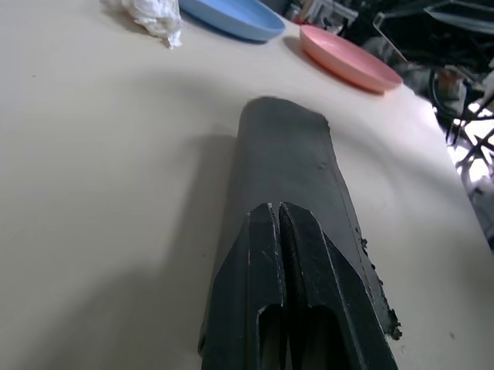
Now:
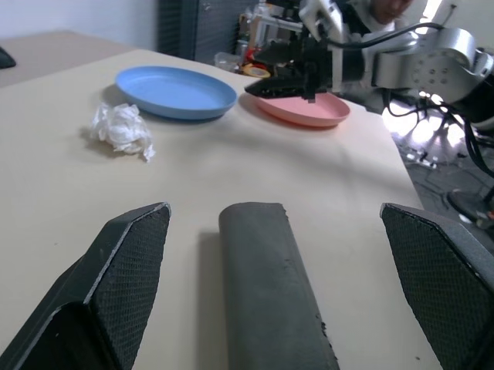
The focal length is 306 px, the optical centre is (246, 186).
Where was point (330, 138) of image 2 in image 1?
[375, 102]
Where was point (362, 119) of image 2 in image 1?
[409, 100]
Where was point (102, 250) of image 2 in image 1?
on the gripper
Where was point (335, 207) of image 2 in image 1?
[372, 159]
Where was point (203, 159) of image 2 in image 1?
[234, 68]
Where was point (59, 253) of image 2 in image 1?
[31, 83]
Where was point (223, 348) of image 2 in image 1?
[212, 245]
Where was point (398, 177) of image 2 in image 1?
[443, 159]
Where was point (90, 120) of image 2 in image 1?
out of view
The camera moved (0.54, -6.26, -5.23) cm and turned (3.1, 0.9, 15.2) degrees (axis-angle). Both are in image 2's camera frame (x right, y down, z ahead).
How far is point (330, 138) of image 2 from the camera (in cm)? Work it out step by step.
Match in image 1: (375, 102)
Lens distortion: small
With the camera's turn undone = (375, 102) rotated by (-3.1, -0.9, -15.2) degrees = (344, 90)
Disparity in y = 90 - 138 = -48 px
Pixels from centre = 90 - 186 = -96 px
Depth = (focal length · move down - pixels from centre · move ahead) / disparity = (306 · (-6.26) - (-96) · (-5.23)) / (-48) = (-1915.56 - 502.08) / (-48) = -2417.64 / (-48) = 50.4 cm
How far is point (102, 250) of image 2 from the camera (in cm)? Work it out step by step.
Match in image 1: it moves with the camera, so can't triangulate
Depth by eye ≈ 6.7 cm
